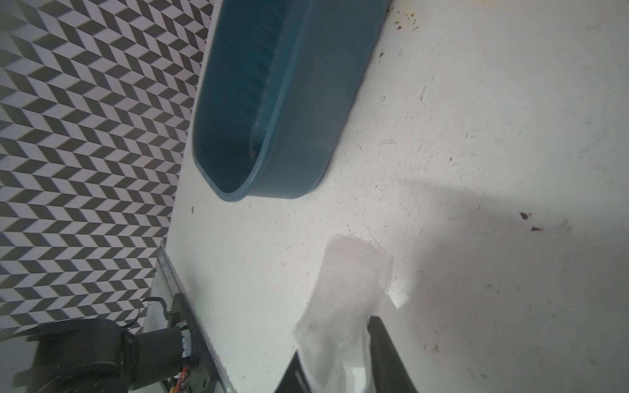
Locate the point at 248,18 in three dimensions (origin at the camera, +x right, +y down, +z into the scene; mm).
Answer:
(-78, -172, 217)

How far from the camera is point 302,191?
18.0 centimetres

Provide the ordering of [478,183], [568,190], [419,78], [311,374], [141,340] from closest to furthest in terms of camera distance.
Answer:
[311,374] → [568,190] → [478,183] → [419,78] → [141,340]

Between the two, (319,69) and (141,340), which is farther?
(141,340)

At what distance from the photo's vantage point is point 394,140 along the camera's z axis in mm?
148

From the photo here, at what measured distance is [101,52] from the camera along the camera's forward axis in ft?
1.270

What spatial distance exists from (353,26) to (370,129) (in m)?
0.060

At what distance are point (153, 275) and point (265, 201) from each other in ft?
1.541

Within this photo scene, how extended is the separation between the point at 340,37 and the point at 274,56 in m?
0.140

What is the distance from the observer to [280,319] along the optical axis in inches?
7.82

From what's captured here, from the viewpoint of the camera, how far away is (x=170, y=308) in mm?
401

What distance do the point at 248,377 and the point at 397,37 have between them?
0.306 metres

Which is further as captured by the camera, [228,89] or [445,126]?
[228,89]

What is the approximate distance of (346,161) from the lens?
0.172 meters

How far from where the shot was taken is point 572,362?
86 millimetres

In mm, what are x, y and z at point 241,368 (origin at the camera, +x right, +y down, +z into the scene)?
(-89, 159, 227)

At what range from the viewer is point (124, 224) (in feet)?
1.518

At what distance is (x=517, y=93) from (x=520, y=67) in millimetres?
12

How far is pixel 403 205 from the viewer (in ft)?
0.453

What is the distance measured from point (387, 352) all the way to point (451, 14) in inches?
6.90

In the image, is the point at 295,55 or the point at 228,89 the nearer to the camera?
the point at 295,55

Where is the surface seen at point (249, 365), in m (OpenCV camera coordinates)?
(-0.079, 0.151, 0.219)

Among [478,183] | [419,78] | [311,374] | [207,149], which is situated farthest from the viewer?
[207,149]
